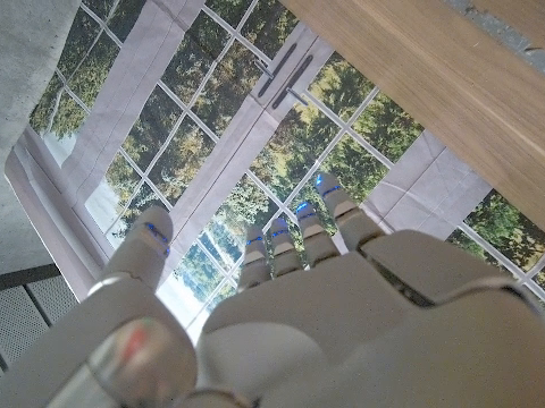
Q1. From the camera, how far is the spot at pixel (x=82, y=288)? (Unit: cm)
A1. About 70.2 centimetres.

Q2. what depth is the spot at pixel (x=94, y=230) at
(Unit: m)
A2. About 0.721 metres.

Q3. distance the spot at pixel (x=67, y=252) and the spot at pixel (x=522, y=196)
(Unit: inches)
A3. About 40.6 inches.

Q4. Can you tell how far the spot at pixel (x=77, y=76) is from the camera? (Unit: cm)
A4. About 76.4 centimetres.

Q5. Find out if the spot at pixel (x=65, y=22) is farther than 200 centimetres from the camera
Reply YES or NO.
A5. NO.

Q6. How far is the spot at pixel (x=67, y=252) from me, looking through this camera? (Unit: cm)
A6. About 73.2 centimetres.

